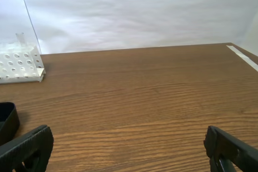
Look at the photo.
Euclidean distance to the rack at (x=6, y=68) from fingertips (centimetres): 43
